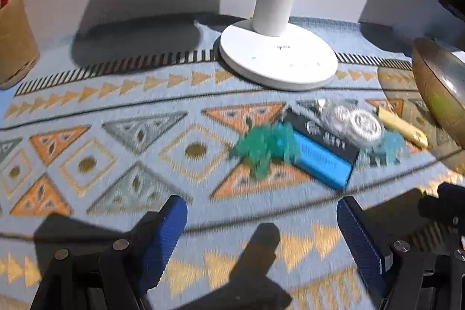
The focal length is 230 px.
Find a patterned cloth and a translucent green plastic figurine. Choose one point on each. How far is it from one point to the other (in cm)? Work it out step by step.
Patterned cloth: pixel (261, 284), depth ≈ 12.9 cm
Translucent green plastic figurine: pixel (265, 143), depth ≈ 17.8 cm
Gap across the image ≈ 9.3 cm
Depth gap = 17.8 - 12.9 = 4.9 cm
Total distance = sqrt(gap across the image^2 + depth gap^2) = sqrt(9.3^2 + 4.9^2) = 10.5 cm
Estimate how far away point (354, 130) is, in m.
0.22
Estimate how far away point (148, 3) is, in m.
0.27
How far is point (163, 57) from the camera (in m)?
0.25
